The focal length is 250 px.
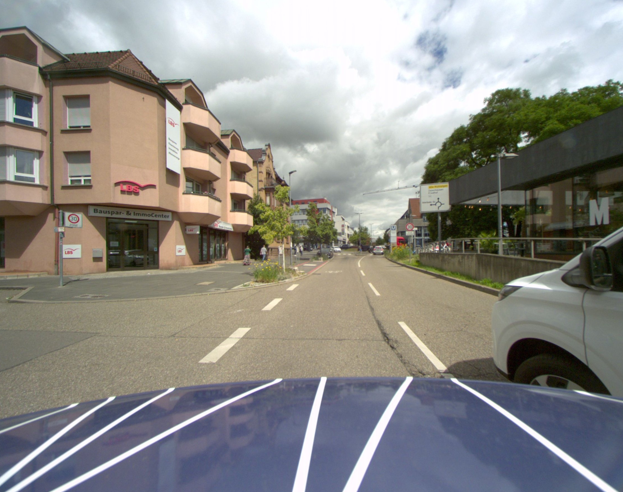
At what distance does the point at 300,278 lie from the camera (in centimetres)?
1315

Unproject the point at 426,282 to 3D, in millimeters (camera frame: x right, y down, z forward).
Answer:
(4908, 1562, 10532)

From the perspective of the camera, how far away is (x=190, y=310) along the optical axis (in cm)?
733

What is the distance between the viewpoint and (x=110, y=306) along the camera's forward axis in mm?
7980

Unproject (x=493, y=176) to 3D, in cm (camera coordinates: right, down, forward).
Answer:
(846, -323, 1141)

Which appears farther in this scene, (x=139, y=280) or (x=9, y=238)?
(x=9, y=238)

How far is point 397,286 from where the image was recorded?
9.91 meters

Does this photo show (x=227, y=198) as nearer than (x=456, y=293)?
No

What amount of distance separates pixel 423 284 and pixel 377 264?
11345mm

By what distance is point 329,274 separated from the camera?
15143 mm

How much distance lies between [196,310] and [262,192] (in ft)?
77.0

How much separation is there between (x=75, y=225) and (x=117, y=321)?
23.3 ft

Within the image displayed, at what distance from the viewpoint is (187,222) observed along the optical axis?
16651 millimetres

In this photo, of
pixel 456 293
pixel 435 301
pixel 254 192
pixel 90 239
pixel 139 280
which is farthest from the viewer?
pixel 254 192

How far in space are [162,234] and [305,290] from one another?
10.5 m

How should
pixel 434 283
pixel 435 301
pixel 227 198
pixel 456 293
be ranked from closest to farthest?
pixel 435 301
pixel 456 293
pixel 434 283
pixel 227 198

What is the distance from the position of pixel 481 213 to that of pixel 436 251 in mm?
10857

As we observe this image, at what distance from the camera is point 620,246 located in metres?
7.43

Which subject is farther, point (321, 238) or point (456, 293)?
point (321, 238)

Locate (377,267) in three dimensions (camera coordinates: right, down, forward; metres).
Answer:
(5.00, 1.61, 18.86)

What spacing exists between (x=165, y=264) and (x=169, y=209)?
328cm

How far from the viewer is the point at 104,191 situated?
1297cm

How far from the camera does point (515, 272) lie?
23.3 feet
